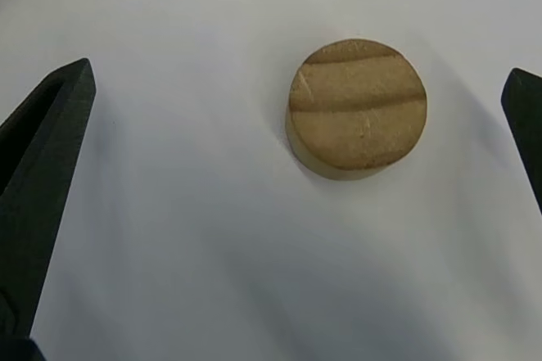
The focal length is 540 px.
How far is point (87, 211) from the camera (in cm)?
14.7
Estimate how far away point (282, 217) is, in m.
0.15
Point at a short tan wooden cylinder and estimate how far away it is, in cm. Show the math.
Pixel: (357, 106)
Opposite edges: (286, 109), (426, 109)
Span in pixels = 426 - 286 = 140 px
Actual span: about 3.3 cm
Distance = focal length * actual span / span in pixels = 540 * 3.3 / 140 = 12.7 cm
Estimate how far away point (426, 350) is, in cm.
14.2
